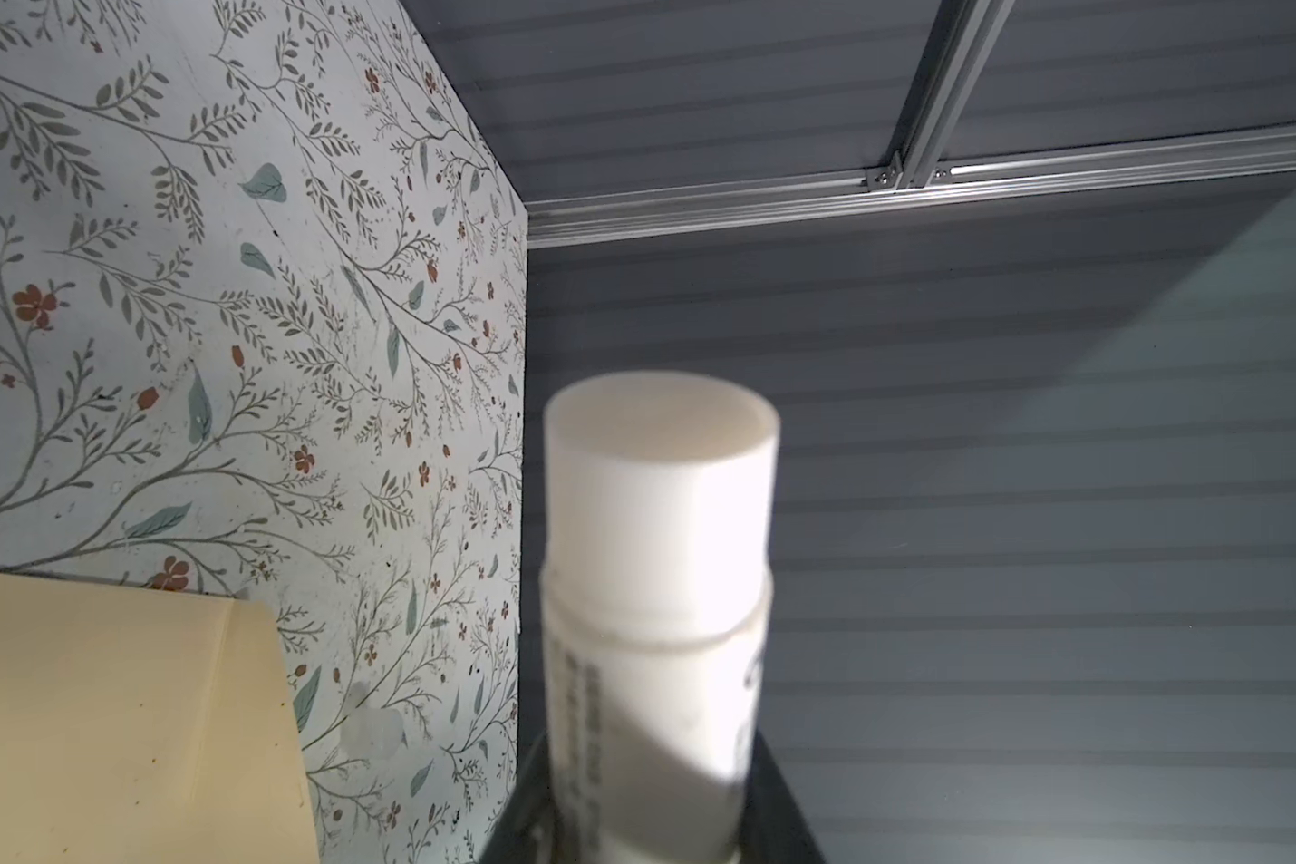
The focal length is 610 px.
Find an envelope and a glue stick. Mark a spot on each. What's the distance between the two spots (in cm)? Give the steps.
Envelope: pixel (86, 810), depth ≈ 20.9 cm
Glue stick: pixel (690, 546), depth ≈ 5.5 cm
Offset across the image ≈ 22.8 cm
Depth offset = 20.9 - 5.5 = 15.4 cm
Straight-line distance = √(offset across the image² + depth offset²) = √(22.8² + 15.4²) = 27.5 cm
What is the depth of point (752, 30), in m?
0.522
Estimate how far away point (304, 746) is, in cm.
31.8
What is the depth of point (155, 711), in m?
0.235
